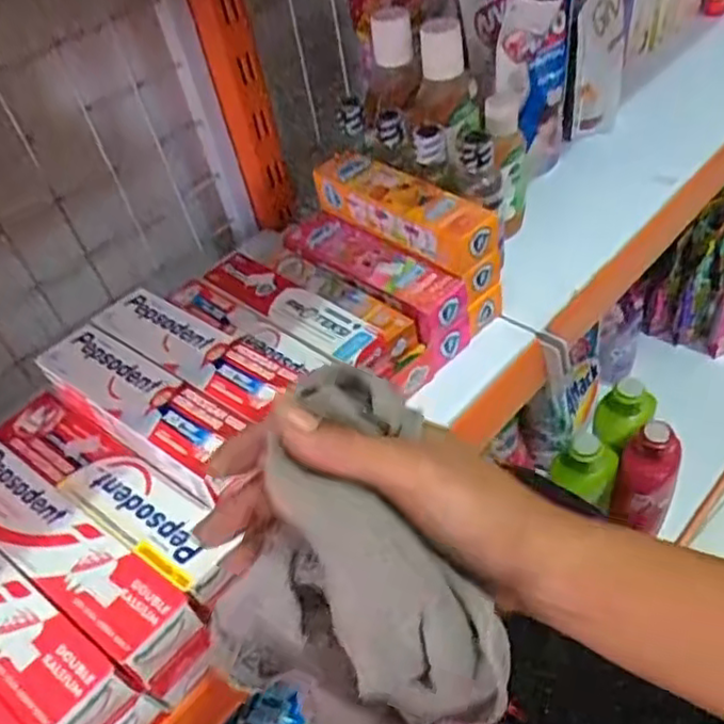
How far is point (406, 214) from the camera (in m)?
0.545
